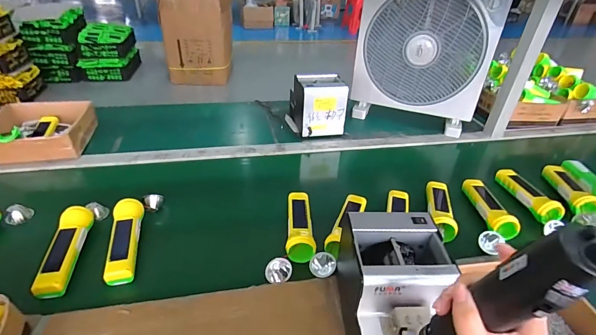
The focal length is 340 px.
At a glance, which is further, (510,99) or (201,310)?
(510,99)

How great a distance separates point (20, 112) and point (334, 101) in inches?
32.31

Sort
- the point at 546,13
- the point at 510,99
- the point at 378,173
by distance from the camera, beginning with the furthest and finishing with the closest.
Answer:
the point at 378,173
the point at 510,99
the point at 546,13

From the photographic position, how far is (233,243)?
1.04 m

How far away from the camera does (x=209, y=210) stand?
1.00 m

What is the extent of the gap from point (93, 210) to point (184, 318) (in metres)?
0.31

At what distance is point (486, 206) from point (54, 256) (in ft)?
2.64

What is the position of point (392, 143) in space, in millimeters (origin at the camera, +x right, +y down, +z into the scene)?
(269, -68, 975)

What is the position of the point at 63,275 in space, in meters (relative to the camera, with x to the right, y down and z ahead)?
(-0.365, 0.169, 0.535)

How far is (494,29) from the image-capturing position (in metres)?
0.86

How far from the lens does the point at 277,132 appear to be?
1.00 metres

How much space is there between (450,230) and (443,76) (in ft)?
1.63

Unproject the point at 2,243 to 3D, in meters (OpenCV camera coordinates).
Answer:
(-0.567, 0.146, 0.658)

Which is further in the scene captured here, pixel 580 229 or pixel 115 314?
pixel 115 314

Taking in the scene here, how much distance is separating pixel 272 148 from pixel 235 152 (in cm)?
9.7

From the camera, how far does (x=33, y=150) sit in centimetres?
77.3

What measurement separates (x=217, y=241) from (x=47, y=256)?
50.4 cm

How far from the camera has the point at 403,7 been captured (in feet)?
3.01

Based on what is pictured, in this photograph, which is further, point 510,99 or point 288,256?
point 510,99

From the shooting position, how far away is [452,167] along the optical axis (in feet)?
3.56

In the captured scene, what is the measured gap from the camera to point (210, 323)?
0.50 metres

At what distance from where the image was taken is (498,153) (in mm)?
1075

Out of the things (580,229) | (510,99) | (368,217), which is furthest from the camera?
(510,99)
